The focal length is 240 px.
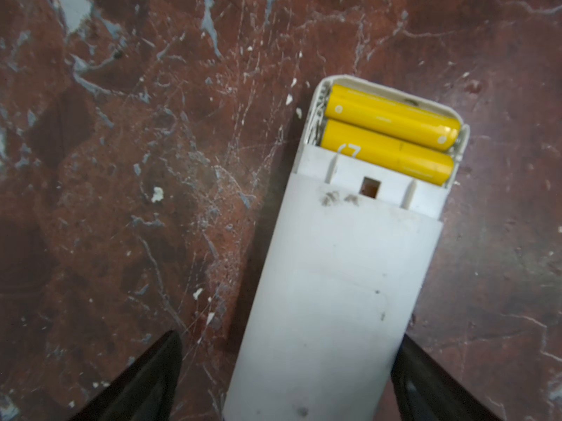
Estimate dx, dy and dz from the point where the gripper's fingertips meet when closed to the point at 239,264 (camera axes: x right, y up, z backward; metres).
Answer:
(-0.018, 0.030, -0.004)

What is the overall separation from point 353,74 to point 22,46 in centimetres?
13.4

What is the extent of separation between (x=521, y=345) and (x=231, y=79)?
151 millimetres

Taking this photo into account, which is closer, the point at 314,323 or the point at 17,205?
the point at 314,323

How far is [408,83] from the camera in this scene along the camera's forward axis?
0.087 metres

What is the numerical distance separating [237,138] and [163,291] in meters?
0.069

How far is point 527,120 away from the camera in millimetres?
85

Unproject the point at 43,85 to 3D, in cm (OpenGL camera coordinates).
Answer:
(-9.8, 4.8, -9.9)

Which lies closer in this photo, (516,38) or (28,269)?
(516,38)

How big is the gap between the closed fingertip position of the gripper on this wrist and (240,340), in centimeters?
2.0

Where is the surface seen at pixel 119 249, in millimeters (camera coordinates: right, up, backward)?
(-69, -16, -102)

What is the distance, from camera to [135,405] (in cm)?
6.9

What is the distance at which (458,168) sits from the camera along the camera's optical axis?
0.089 metres

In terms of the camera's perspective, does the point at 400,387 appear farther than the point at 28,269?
No

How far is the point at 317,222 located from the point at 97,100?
0.329 feet

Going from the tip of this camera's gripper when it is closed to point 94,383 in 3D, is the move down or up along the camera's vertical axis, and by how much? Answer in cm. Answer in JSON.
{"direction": "down", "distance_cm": 2.3}

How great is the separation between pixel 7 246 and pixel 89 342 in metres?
0.054

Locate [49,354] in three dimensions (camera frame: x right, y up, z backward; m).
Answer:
(-0.106, -0.062, -0.110)

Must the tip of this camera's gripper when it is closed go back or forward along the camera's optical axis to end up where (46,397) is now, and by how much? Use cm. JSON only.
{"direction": "forward", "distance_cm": 1.8}

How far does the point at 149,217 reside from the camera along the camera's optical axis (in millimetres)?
100

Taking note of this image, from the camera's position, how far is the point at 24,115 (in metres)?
0.100

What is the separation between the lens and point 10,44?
98mm

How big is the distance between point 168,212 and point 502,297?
138mm

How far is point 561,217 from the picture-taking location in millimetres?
87

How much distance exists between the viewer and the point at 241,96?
93 millimetres
